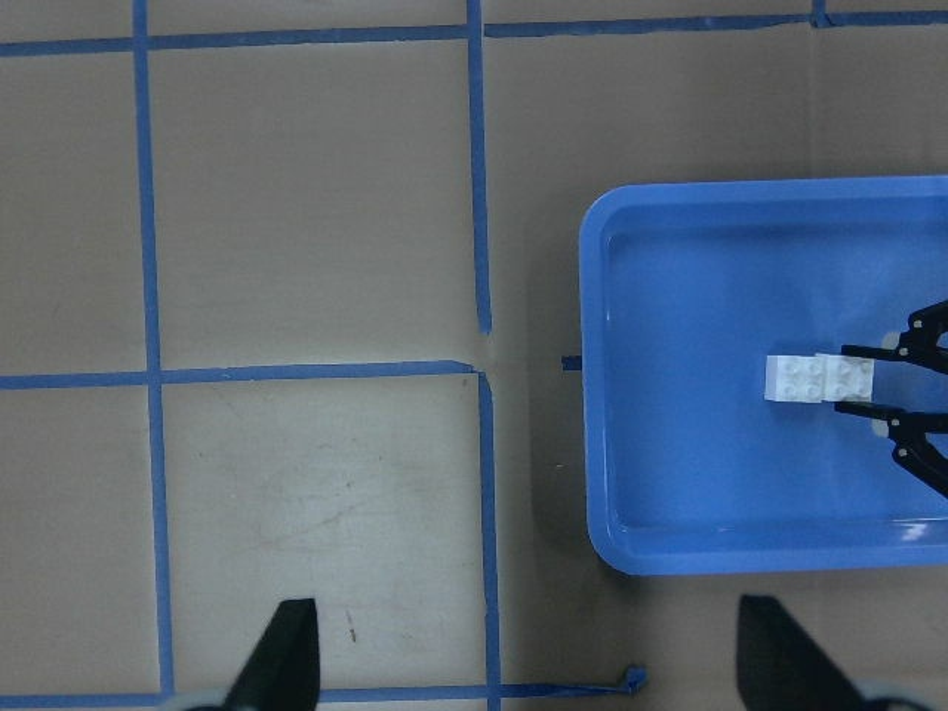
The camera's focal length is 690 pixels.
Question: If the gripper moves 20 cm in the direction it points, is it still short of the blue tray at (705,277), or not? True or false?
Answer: True.

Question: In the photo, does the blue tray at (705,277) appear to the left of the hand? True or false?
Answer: False.

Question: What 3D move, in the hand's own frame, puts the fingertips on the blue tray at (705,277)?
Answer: Right by 14.9 cm / up by 7.7 cm / forward by 34.6 cm.

